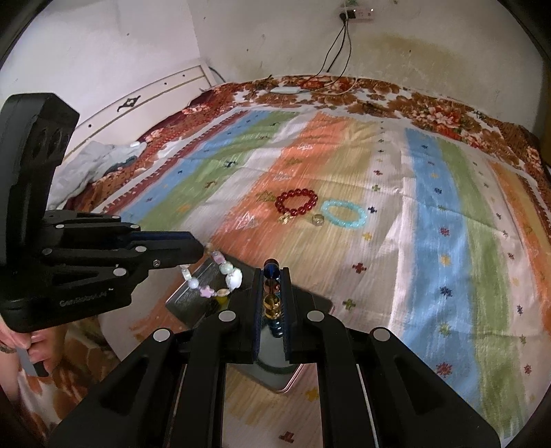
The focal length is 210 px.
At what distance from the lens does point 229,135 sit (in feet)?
2.056

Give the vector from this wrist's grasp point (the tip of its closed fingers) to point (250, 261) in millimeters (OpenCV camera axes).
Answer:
(-35, 13, 168)

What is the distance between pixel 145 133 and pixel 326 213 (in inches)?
36.11

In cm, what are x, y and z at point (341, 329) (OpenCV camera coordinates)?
(2.5, 3.9, 6.9)

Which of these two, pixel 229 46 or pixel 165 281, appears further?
pixel 229 46

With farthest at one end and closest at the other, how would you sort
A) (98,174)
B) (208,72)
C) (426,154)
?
(208,72), (98,174), (426,154)

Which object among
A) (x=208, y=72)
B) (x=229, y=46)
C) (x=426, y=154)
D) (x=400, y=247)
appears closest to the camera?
(x=400, y=247)

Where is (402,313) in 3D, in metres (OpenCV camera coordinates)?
(0.154, 0.106, 0.206)

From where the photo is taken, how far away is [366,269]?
261mm

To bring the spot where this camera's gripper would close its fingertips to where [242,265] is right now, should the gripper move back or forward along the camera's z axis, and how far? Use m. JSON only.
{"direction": "forward", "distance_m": 0.086}

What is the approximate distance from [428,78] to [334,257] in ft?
3.381

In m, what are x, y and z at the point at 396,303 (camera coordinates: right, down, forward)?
(0.149, 0.095, 0.217)

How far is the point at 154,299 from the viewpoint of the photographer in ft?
0.836

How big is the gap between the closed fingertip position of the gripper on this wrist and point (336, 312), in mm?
136

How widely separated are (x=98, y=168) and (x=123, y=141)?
0.855ft

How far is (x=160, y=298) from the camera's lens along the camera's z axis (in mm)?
256

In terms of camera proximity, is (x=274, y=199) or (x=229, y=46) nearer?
(x=274, y=199)

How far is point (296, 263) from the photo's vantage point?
11.13 inches

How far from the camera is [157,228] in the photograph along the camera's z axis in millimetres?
361

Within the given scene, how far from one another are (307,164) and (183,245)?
1.230ft

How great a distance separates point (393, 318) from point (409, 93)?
0.964 m

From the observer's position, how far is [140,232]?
0.129m

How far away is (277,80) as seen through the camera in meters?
0.951

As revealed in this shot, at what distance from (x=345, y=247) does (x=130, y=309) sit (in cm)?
33.4

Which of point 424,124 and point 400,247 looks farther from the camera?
point 424,124

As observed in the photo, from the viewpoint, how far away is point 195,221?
0.363 metres

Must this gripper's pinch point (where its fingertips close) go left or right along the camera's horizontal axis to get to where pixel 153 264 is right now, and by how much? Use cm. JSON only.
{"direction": "left", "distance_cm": 7.2}
